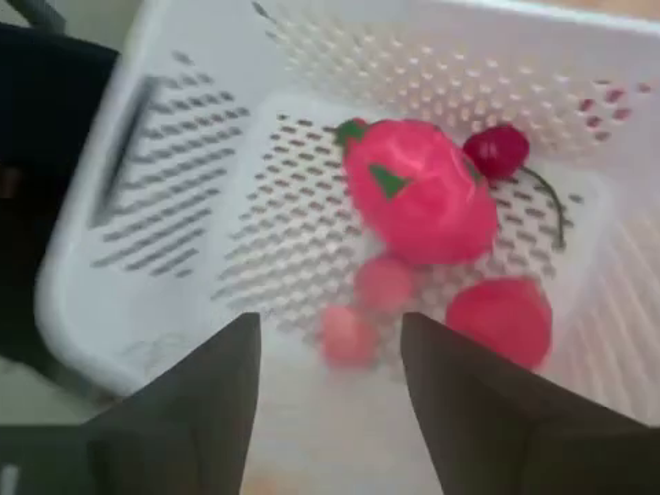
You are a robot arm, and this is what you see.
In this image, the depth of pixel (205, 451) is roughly 5.9 centimetres.
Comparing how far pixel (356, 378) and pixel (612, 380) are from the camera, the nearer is pixel (612, 380).
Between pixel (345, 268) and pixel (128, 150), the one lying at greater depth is pixel (345, 268).
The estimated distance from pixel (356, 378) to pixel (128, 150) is 14.0 centimetres.
